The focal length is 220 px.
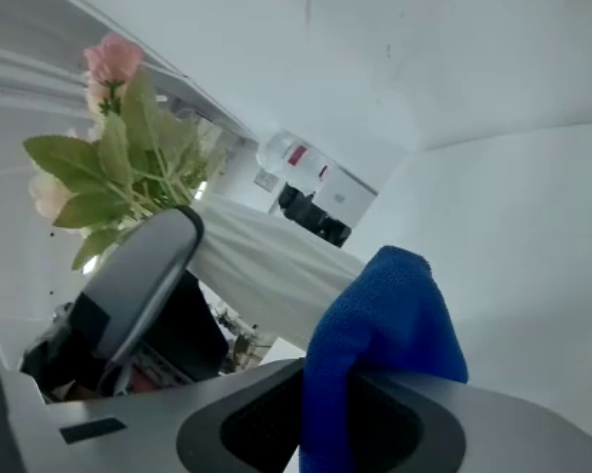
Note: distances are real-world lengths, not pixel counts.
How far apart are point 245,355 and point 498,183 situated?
3.659 meters

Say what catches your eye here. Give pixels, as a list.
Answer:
- vase [263,269]
- blue cloth [371,343]

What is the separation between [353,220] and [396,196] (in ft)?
3.050

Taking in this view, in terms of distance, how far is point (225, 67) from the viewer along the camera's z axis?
0.756m

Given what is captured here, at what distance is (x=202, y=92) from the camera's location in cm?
171.3

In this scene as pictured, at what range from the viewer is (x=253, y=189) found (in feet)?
16.795

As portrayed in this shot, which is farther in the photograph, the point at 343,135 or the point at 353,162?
the point at 353,162

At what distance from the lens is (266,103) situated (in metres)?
0.962

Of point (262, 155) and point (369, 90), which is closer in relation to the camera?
point (369, 90)

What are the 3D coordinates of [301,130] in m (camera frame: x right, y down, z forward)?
(0.015, -0.555, 1.092)

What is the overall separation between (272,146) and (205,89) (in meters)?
0.818

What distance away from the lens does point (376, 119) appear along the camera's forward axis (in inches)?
17.40

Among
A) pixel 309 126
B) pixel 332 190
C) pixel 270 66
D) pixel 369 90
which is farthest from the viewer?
pixel 332 190

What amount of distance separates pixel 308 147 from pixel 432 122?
1103 millimetres

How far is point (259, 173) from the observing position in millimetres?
5058

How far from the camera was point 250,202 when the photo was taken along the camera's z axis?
5161mm

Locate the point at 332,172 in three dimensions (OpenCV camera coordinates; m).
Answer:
(0.215, -0.395, 1.291)

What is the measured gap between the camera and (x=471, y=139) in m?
0.260
